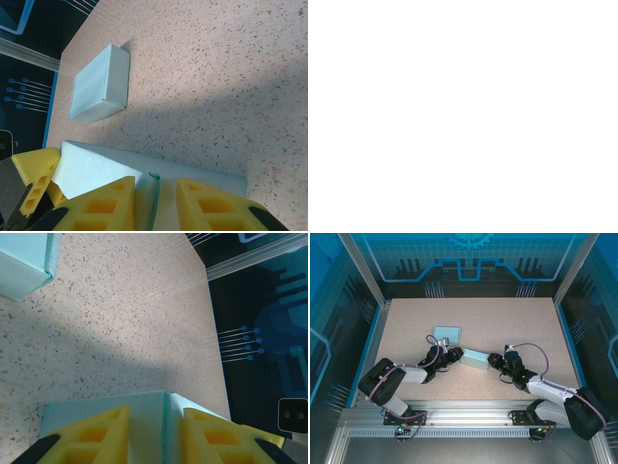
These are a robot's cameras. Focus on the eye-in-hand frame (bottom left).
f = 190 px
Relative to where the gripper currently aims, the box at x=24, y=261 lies 0.07 meters left and 0.07 meters up.
